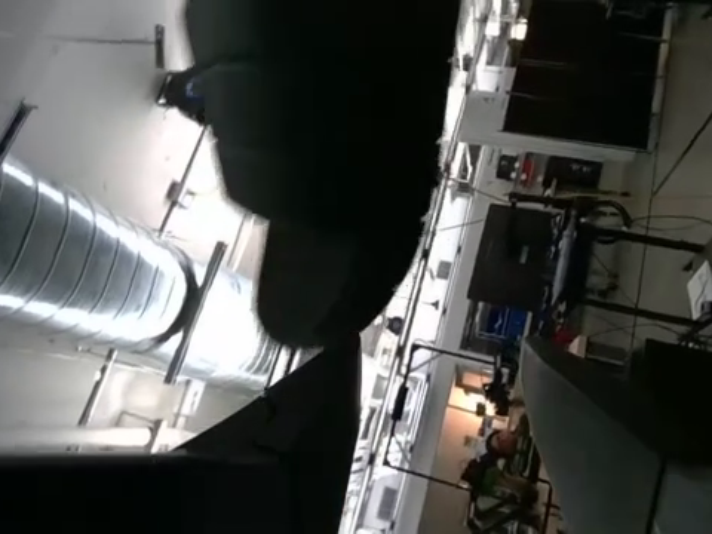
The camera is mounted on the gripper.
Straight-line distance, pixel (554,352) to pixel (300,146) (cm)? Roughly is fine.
roughly 11 centimeters
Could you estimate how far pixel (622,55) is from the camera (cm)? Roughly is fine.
roughly 463 centimeters
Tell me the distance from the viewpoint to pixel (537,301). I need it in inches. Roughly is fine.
roughly 120 inches
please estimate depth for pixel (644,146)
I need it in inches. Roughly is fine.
roughly 181 inches
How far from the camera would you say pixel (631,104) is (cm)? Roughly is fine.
roughly 461 centimeters
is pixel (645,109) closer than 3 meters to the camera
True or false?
false
